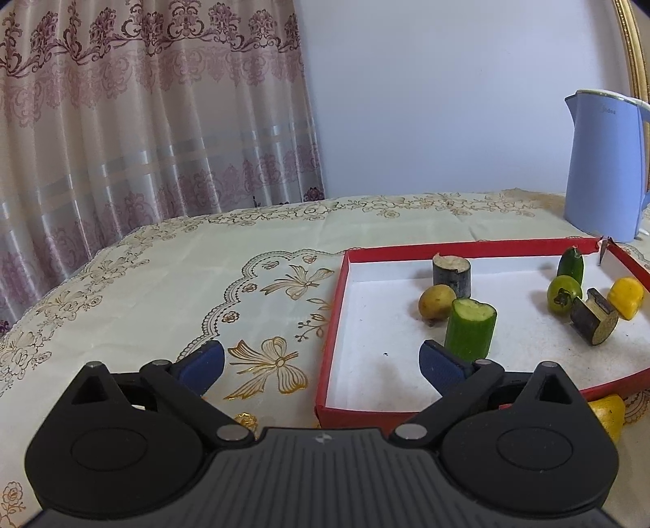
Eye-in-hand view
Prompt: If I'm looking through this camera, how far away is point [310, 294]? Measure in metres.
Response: 0.296

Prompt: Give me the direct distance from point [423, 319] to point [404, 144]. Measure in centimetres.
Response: 101.8

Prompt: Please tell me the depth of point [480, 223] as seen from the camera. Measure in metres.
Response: 0.402

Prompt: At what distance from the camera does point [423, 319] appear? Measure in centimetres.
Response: 23.5

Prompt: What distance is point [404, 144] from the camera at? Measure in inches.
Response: 42.4

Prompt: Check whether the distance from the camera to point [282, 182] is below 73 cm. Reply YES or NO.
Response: NO

